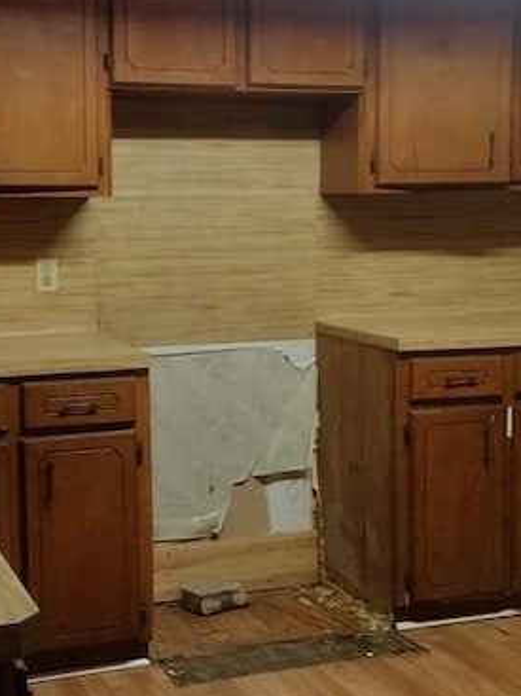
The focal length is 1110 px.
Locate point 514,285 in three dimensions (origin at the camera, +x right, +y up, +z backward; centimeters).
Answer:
(95, 24, -423)

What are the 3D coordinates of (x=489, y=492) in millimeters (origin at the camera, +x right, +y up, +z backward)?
(729, -459, -3616)

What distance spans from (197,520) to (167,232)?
39.1 inches

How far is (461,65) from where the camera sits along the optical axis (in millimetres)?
3703

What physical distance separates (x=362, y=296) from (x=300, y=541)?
35.4 inches

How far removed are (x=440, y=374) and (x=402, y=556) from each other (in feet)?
1.93

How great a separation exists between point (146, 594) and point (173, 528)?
56 cm

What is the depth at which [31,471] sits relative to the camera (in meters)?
3.06

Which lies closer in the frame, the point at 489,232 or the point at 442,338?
the point at 442,338

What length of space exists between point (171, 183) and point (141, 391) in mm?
852

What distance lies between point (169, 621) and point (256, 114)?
1.71m

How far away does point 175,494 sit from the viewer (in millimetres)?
3784

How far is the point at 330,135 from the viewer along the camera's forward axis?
150 inches

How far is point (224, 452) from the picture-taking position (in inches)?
152

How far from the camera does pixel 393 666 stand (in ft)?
10.7

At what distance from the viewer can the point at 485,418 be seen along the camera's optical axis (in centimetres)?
358

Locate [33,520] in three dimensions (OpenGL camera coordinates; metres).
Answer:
(-0.64, -0.48, -3.08)

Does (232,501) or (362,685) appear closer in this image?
(362,685)

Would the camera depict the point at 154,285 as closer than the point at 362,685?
No

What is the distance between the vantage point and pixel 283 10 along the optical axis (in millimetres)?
3461

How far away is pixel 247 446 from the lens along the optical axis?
3892 mm
